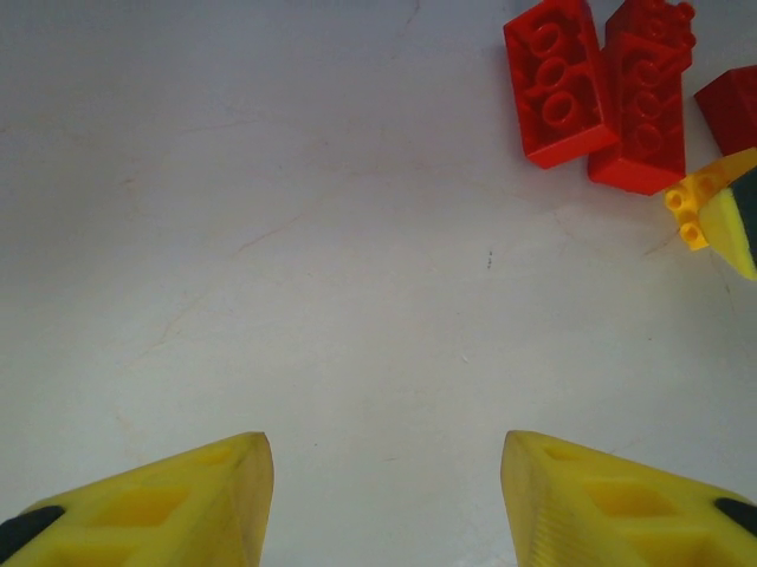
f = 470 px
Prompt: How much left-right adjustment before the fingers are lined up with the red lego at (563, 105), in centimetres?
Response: Right: 7.0cm.

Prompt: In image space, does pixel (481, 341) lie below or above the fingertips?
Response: Above.

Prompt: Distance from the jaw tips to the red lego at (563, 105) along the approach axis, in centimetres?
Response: 12.6cm.

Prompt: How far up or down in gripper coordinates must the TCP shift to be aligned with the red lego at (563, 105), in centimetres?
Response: Up: 5.6cm.

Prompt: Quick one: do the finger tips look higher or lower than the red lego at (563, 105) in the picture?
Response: Lower.

